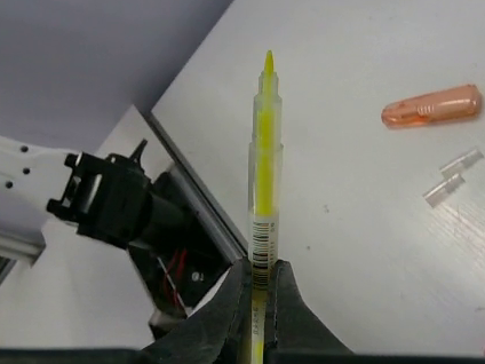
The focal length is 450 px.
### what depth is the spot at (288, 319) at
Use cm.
9.2 cm.

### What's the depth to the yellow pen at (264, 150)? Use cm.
12.8 cm.

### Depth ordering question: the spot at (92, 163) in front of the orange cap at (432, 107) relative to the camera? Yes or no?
No.

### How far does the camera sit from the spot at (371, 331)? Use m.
0.339 m.

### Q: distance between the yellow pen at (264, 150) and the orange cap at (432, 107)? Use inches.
11.5 in.

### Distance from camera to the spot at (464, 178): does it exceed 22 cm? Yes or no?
Yes.

